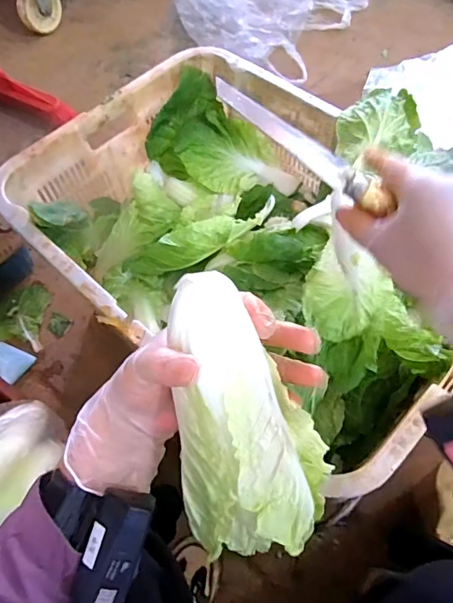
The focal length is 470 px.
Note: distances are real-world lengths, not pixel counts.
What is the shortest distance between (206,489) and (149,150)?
723mm

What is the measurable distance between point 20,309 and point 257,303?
836 millimetres

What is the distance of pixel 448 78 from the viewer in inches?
40.57

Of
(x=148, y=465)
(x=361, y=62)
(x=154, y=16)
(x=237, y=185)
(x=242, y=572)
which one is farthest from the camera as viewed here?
(x=154, y=16)

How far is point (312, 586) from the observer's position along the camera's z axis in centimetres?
69.4

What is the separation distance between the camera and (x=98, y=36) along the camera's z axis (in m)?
1.599

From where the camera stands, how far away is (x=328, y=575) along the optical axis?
696mm

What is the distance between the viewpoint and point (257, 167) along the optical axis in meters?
0.869

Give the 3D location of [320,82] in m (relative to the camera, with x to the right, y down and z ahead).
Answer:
(0.271, -0.626, 1.339)

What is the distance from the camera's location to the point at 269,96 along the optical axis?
0.792 meters

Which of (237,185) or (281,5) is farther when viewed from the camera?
(281,5)

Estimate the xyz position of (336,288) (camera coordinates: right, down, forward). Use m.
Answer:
(0.124, -0.014, 0.523)

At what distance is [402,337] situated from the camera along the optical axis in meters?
0.545

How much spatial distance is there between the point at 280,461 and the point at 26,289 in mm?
889

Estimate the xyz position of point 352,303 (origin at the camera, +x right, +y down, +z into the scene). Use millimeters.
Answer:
(144, 2, 524)

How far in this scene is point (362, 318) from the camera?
0.525 m

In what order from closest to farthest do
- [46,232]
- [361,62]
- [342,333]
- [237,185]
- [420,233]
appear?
[420,233] < [342,333] < [46,232] < [237,185] < [361,62]

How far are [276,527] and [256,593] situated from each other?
0.520m

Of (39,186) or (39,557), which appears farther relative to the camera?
(39,186)

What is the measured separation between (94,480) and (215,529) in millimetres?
85

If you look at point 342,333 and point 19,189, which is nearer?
point 342,333

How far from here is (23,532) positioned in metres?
0.304

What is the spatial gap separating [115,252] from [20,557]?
1.927 ft
